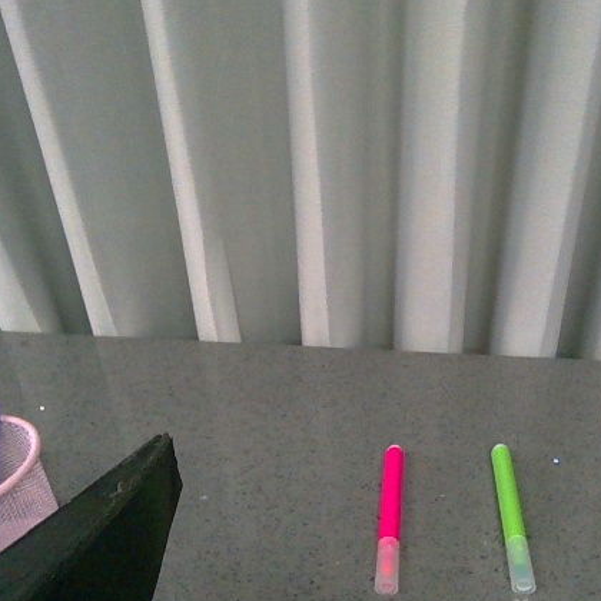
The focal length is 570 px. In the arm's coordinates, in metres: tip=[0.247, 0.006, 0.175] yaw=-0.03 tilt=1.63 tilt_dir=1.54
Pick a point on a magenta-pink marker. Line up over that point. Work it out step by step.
Magenta-pink marker: pixel (389, 514)
Spot straight below the gripper: below the image
Gap right in the image ~ 0.009 m
Gap up in the image ~ 0.231 m
Image right, in the arm's axes = (cos(yaw), sin(yaw)) = (cos(-0.03), sin(-0.03)) = (1.000, -0.030)
Image up, in the arm's axes = (-sin(yaw), cos(yaw)) = (0.030, 1.000)
Move = gap right * image right + gap up * image up = 0.009 * (1.000, -0.030) + 0.231 * (0.030, 1.000) = (0.016, 0.231) m
Goal = tip + move = (0.247, 0.006) + (0.016, 0.231) = (0.263, 0.237) m
Distance to move = sqrt(0.016**2 + 0.231**2) = 0.232 m
Lined up before the move (within 0.02 m)? 0.232 >= 0.02, so no
